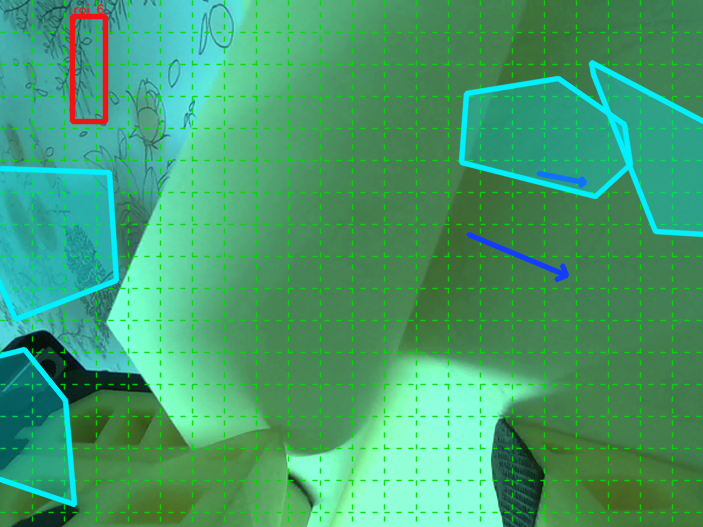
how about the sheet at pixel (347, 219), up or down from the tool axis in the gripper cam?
up
